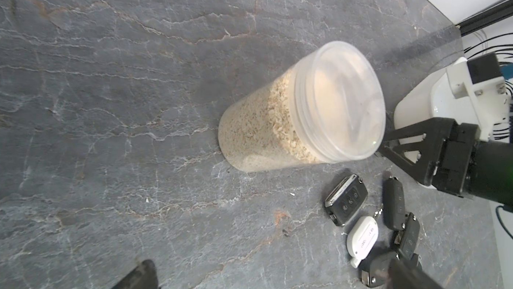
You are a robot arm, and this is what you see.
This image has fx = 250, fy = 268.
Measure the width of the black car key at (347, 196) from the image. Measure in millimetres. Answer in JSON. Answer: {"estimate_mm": 35}
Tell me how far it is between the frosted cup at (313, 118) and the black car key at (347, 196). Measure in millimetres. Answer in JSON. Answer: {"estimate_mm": 184}
